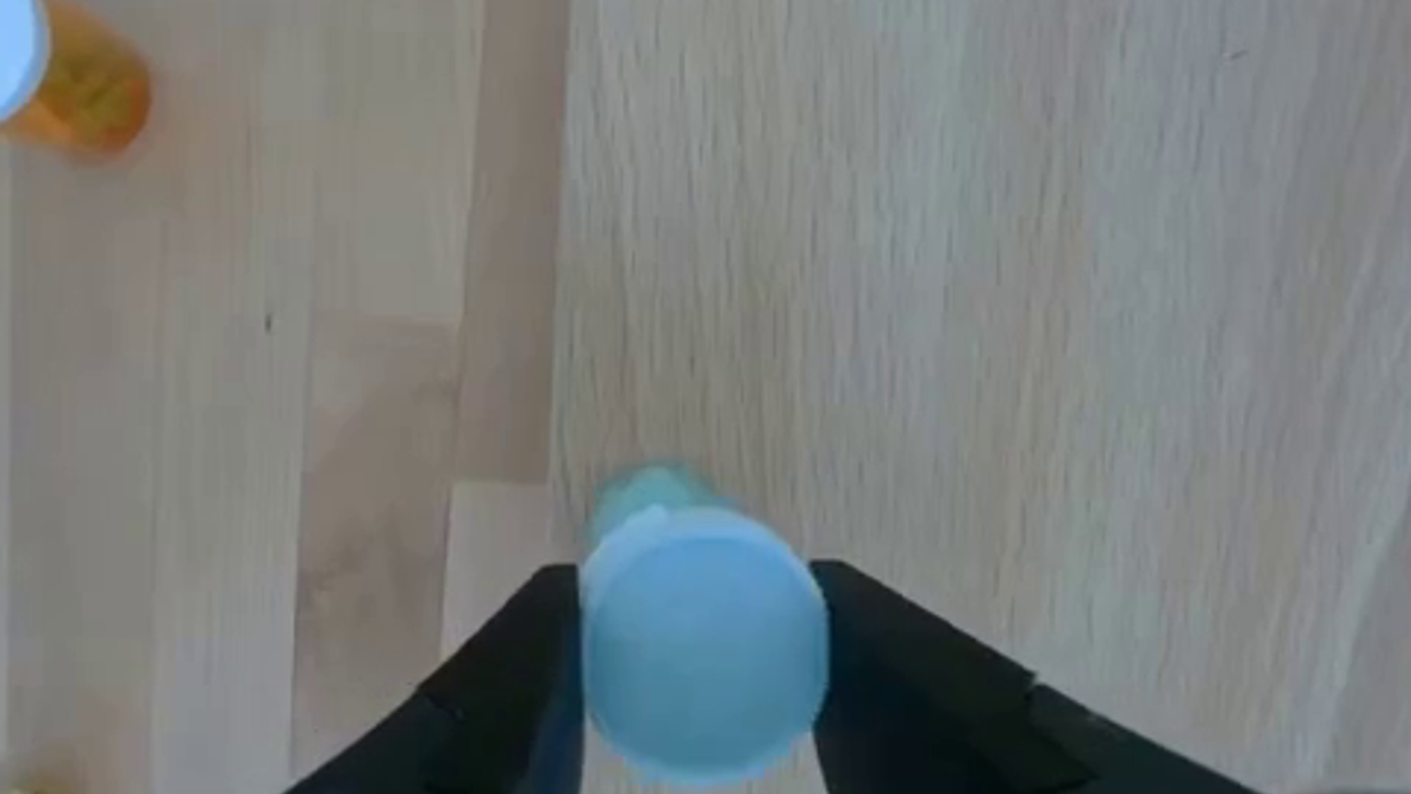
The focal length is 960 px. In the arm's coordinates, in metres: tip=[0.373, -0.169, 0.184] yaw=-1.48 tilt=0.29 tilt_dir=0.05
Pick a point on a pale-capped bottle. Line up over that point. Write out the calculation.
Pale-capped bottle: pixel (695, 639)
Spot straight below the gripper: (685, 622)
Offset right in the image ≈ 0.000 m
Offset up in the image ≈ 0.001 m
Image right, in the arm's axes = (cos(yaw), sin(yaw)) = (cos(-1.48), sin(-1.48)) = (0.091, -0.996)
Image up, in the arm's axes = (-sin(yaw), cos(yaw)) = (0.996, 0.091)
Move = offset right × image right + offset up × image up = 0.000 × (0.091, -0.996) + 0.001 × (0.996, 0.091) = (0.001, 0.000) m
Goal = tip + move = (0.373, -0.169) + (0.001, 0.000) = (0.374, -0.169) m
Distance to move = √(0.001² + 0.000²) = 0.001 m
Already lined up (within 0.02 m)? 0.001 < 0.02, so yes
